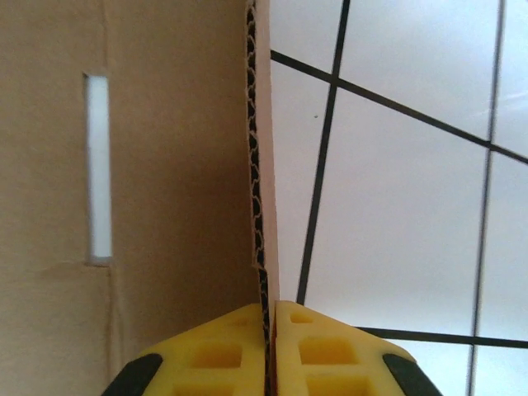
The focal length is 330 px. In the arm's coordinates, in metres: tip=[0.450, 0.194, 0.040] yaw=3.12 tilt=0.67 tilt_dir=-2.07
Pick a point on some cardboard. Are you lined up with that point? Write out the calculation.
Cardboard: at (77, 318)
Where the gripper would land if lowered straight down: (248, 307)
Offset right in the picture ≈ -0.053 m
Offset up in the picture ≈ 0.001 m
Picture right, in the arm's axes = (cos(yaw), sin(yaw)) = (cos(3.12), sin(3.12)) = (-1.000, 0.022)
Picture up, in the arm's axes = (-sin(yaw), cos(yaw)) = (-0.022, -1.000)
Move = offset right * picture right + offset up * picture up = -0.053 * (-1.000, 0.022) + 0.001 * (-0.022, -1.000) = (0.053, -0.002) m
Goal = tip + move = (0.450, 0.194) + (0.053, -0.002) = (0.503, 0.192) m
Length of the move = sqrt(0.053^2 + (-0.002)^2) = 0.053 m
Lined up (within 0.02 m)? 0.053 >= 0.02, so no
